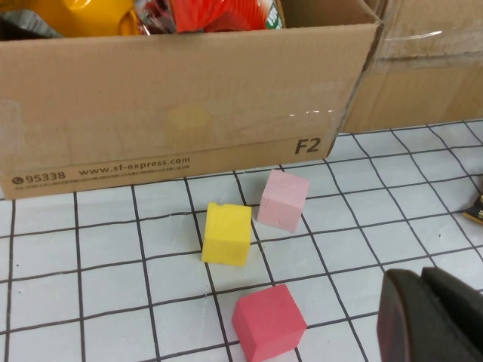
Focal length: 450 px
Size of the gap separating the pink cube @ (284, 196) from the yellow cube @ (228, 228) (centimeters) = 2.0
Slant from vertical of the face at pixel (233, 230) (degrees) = 86
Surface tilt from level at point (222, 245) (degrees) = 88
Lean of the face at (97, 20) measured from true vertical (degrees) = 9
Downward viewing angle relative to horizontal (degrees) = 46
